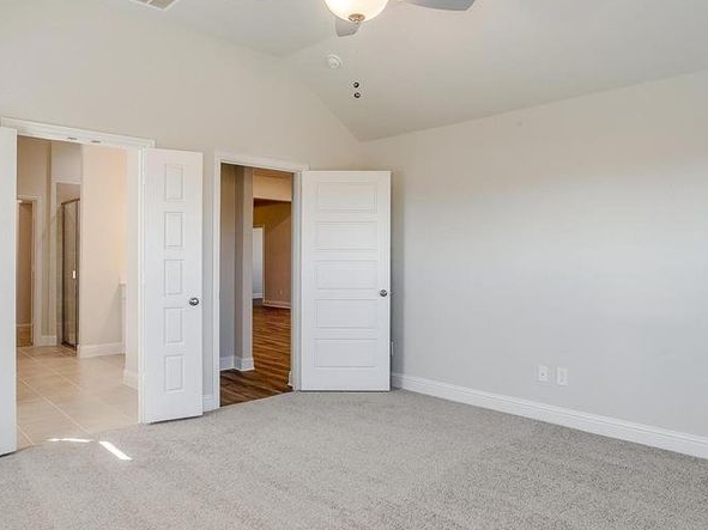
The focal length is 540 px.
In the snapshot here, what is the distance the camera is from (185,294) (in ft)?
14.3

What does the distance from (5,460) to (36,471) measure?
0.35 metres

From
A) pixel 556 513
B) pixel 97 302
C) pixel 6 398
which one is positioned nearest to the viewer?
pixel 556 513

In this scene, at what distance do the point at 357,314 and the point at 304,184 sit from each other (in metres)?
1.35

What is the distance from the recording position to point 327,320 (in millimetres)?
5231

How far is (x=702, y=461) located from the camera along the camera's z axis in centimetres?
329

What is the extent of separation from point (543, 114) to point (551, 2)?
1.08 m

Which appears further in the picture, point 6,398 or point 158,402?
point 158,402

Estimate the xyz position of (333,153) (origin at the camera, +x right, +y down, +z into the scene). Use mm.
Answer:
(-195, -1142, 5558)

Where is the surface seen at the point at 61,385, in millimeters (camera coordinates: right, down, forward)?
(-2878, 1203, 5499)

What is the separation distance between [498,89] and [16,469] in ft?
13.9

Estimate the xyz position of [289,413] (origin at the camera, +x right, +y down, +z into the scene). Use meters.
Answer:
(-0.53, 1.24, 4.49)

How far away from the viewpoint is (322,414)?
14.6 feet

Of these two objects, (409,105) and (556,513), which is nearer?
(556,513)

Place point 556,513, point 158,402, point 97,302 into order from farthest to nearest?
point 97,302
point 158,402
point 556,513

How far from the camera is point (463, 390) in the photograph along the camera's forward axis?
480 centimetres

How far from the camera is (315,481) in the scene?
10.2 feet

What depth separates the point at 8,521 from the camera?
2.70 meters

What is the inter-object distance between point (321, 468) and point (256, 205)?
34.9 feet

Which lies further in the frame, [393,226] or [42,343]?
[42,343]

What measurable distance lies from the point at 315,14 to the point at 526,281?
2.63 meters

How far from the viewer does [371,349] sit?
5184 mm

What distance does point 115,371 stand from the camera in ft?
20.3
